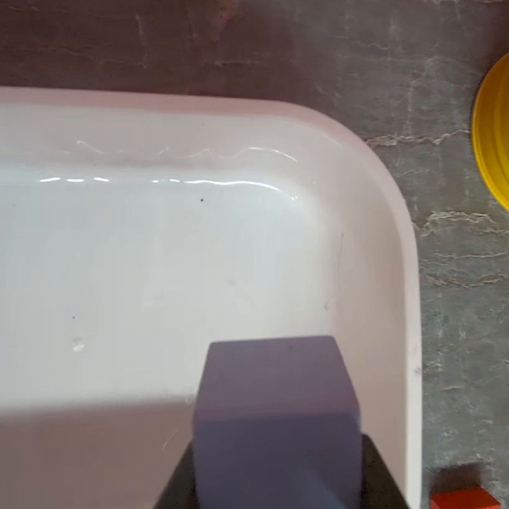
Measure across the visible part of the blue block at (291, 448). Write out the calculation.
Actual size: about 3.0 cm
Endpoints: (193, 454), (361, 444)
Apparent size = sqrt((361 - 193)^2 + (454 - 444)^2) = 168 px
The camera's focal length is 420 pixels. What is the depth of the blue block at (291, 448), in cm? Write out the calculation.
Depth = focal length * actual size / apparent size = 420 * 3.0 / 168 = 7.5 cm
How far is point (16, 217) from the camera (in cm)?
17.3
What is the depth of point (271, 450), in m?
0.075
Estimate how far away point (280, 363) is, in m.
0.092
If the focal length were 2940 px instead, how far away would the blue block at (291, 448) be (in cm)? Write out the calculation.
Depth = focal length * actual size / apparent size = 2940 * 3.0 / 168 = 52.5 cm
